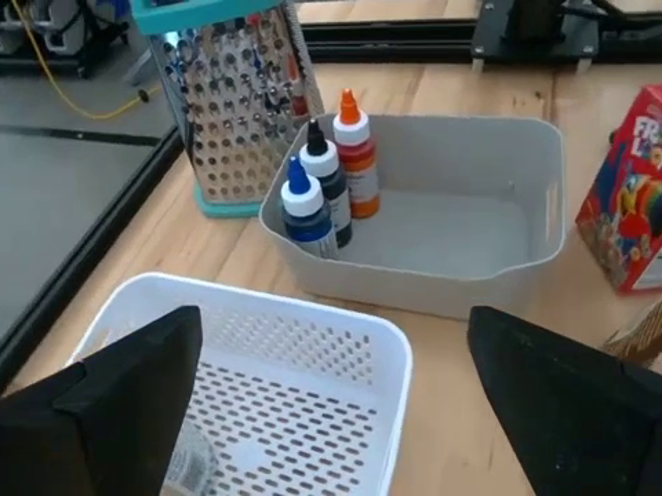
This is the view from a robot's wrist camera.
Question: Which side of the cereal box seen at (661, 186) would you tap to send it away from the middle of the picture, right or left?
Answer: left

Question: Which side of the frame, left or right, holds the cereal box seen at (661, 186)?
Answer: right

